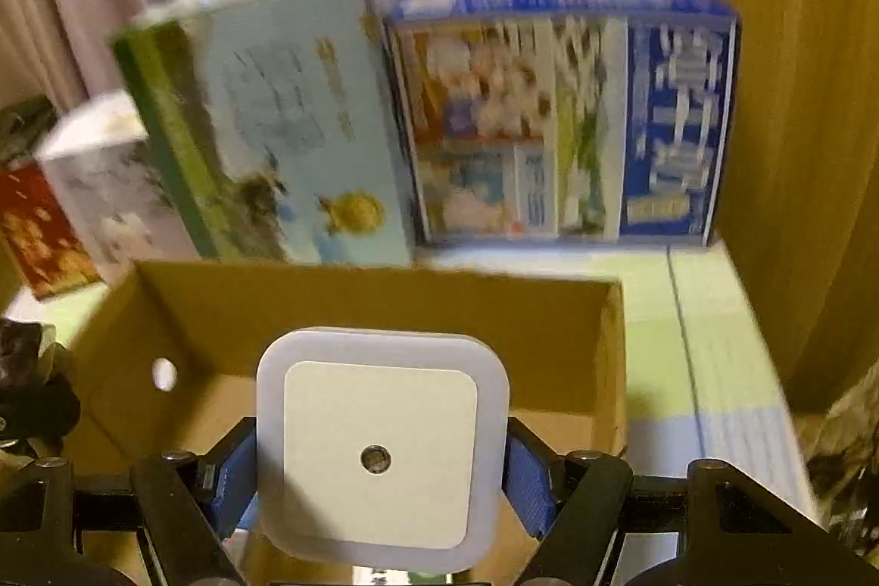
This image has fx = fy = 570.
Across, is the white square night-light located at column 382, row 433 bigger than 4.2 centimetres? (yes/no) yes
